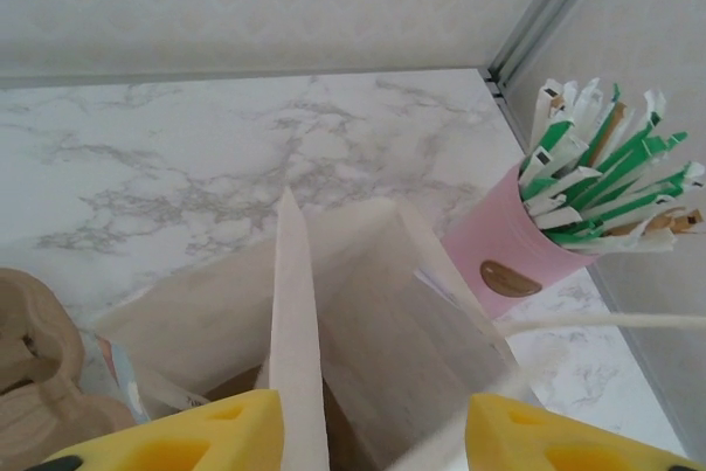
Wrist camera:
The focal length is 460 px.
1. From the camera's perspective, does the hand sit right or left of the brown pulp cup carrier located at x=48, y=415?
right
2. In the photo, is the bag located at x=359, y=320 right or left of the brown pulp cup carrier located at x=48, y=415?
right
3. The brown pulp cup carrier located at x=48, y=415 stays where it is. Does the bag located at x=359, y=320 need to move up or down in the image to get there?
down
